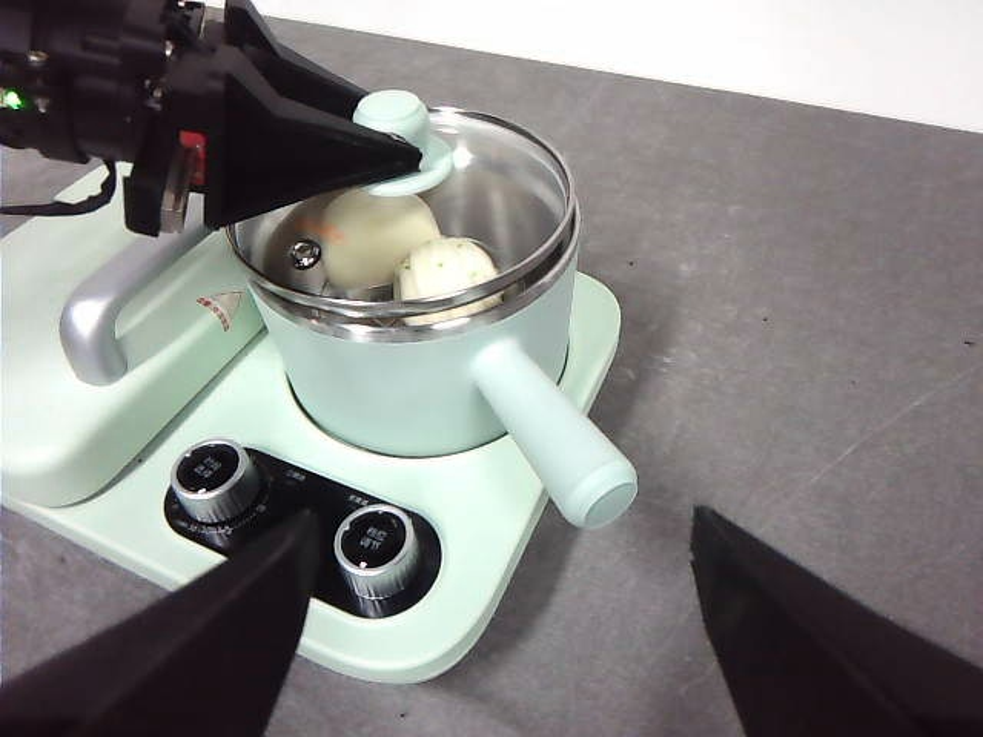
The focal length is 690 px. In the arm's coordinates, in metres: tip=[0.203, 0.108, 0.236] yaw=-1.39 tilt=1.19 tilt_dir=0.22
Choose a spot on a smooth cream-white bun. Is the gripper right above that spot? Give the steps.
Smooth cream-white bun: at (372, 229)
Going straight down, the gripper lands: below the image
Error right in the image ≈ -0.073 m
Error up in the image ≈ 0.226 m
Image right, in the arm's axes = (cos(yaw), sin(yaw)) = (cos(-1.39), sin(-1.39)) = (0.180, -0.984)
Image up, in the arm's axes = (-sin(yaw), cos(yaw)) = (0.984, 0.180)
Move = error right × image right + error up × image up = -0.073 × (0.180, -0.984) + 0.226 × (0.984, 0.180) = (0.209, 0.113) m
New position = tip + move = (0.203, 0.108) + (0.209, 0.113) = (0.412, 0.221) m
Distance to move = √(0.209² + 0.113²) = 0.238 m
Lined up (within 0.02 m)? 0.238 ≥ 0.02, so no
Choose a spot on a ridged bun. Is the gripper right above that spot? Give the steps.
Ridged bun: at (444, 269)
Going straight down, the gripper lands: below the image
Error right in the image ≈ -0.036 m
Error up in the image ≈ 0.199 m
Image right, in the arm's axes = (cos(yaw), sin(yaw)) = (cos(-1.39), sin(-1.39)) = (0.180, -0.984)
Image up, in the arm's axes = (-sin(yaw), cos(yaw)) = (0.984, 0.180)
Move = error right × image right + error up × image up = -0.036 × (0.180, -0.984) + 0.199 × (0.984, 0.180) = (0.189, 0.071) m
New position = tip + move = (0.203, 0.108) + (0.189, 0.071) = (0.392, 0.179) m
Distance to move = √(0.189² + 0.071²) = 0.202 m
Lined up (within 0.02 m)? 0.202 ≥ 0.02, so no
